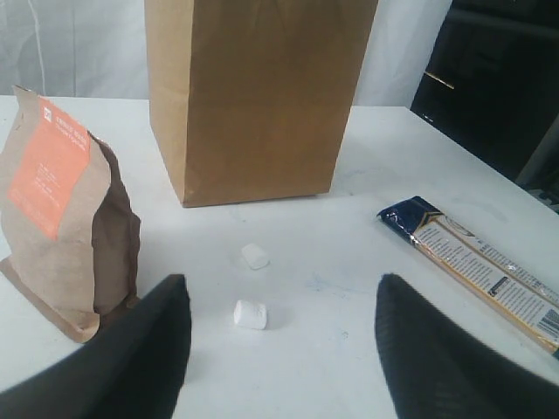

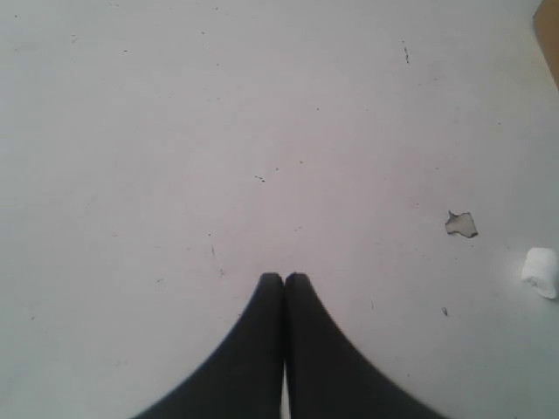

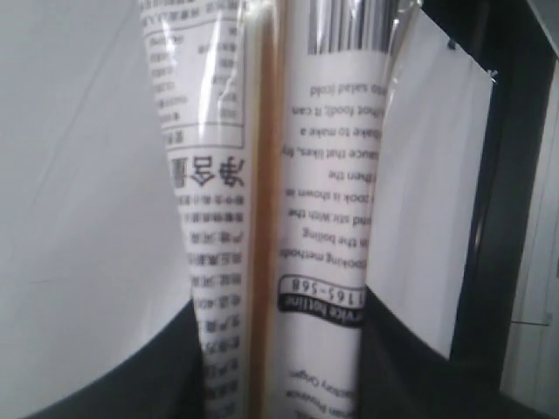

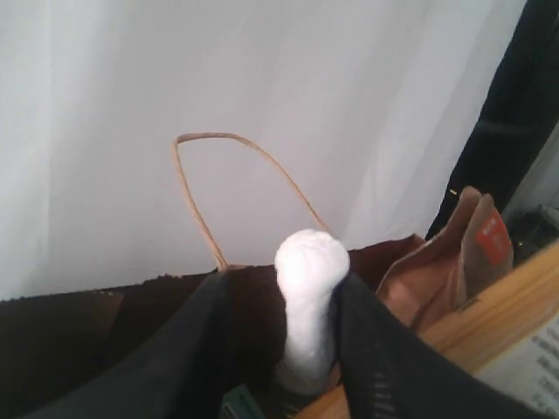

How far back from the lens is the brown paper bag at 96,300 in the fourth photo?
About 142 millimetres.
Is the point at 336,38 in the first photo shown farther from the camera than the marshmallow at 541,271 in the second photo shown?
Yes.
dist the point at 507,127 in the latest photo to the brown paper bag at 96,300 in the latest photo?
About 1946 millimetres.
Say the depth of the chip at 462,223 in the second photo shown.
About 295 millimetres.
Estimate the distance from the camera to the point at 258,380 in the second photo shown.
About 69 millimetres.
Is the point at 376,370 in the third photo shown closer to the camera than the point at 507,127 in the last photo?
Yes.
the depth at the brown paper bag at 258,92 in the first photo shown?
About 472 millimetres.
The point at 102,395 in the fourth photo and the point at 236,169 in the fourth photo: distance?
About 477 millimetres.
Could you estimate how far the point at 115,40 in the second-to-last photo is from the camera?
About 386 millimetres.
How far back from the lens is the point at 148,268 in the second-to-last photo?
About 430 millimetres.
